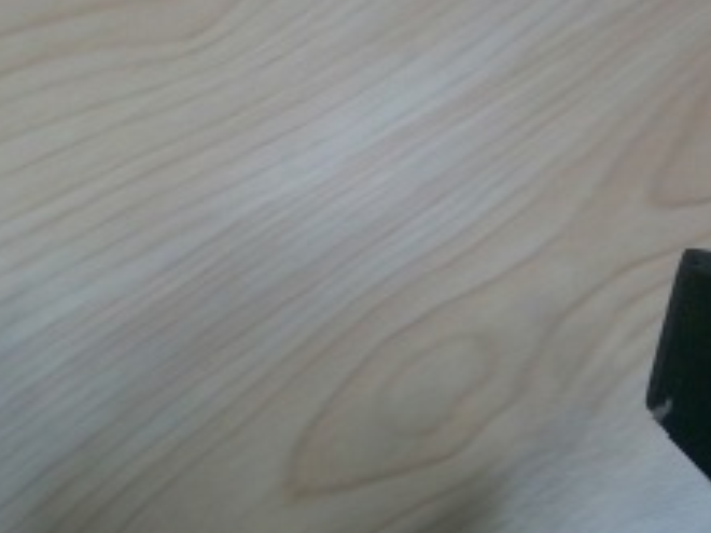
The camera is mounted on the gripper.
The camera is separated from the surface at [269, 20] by 166 mm.
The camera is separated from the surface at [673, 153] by 166 mm.
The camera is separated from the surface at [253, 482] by 116 mm.
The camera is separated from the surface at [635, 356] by 140 mm.
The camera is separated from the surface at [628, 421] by 133 mm.
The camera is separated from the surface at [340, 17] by 170 mm.
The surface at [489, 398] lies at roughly 131 mm from the camera.
